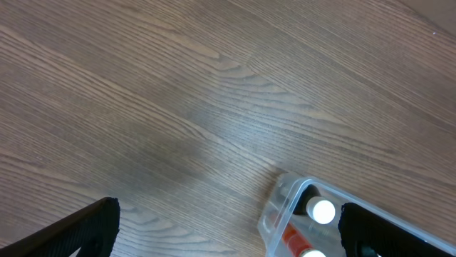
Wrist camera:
Which gripper-frame move puts the fingers right at the container near (x=317, y=235), in centimetres? Digits only. Use signs: + is left and up and forward. -> [-15.7, -27.7, 21.3]
How far must you still advance to be level with the white cap near (x=320, y=208), in centimetres? Digits only. -> 14.3
